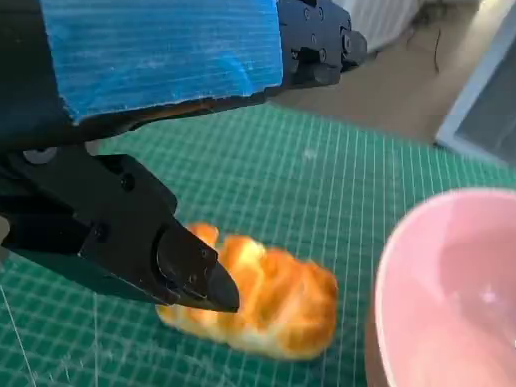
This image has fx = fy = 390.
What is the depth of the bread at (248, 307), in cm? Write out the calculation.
True size ≈ 5.5 cm
Edges: (235, 348), (268, 248)
Size in the image = √((268 − 235)² + (348 − 248)²) = 105 px
Depth = focal length × true size ÷ size in the image = 390 × 5.5 ÷ 105 = 20.4 cm
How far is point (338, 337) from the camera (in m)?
0.229
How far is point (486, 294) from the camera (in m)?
0.246
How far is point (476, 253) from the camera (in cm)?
23.9
